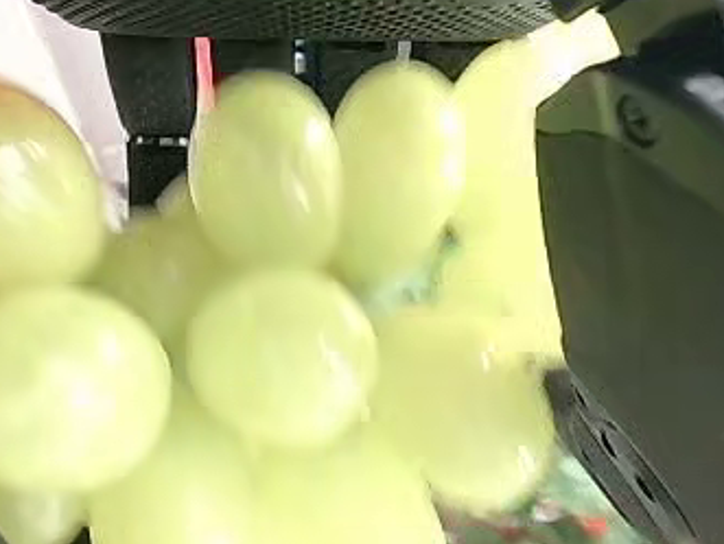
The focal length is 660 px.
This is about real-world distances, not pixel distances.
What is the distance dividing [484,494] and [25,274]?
0.222ft

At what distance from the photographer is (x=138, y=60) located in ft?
0.367

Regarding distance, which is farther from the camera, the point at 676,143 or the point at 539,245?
the point at 539,245

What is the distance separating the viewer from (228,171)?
90mm

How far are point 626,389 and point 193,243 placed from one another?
0.059 metres

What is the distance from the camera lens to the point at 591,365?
0.271 feet

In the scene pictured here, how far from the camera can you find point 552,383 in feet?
0.303

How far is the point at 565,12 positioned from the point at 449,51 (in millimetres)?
40

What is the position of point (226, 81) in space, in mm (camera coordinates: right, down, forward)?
(-23, -33, 113)

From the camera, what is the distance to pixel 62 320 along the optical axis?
78mm

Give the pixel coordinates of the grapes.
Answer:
(215,368)

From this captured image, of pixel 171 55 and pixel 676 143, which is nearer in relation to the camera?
pixel 676 143

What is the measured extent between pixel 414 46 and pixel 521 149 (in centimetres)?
2.4

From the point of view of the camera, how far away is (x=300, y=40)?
0.323 ft

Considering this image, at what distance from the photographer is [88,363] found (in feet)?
0.254

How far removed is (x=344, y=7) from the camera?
0.270 ft

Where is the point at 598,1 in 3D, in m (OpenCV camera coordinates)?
(0.021, -0.025, 0.062)
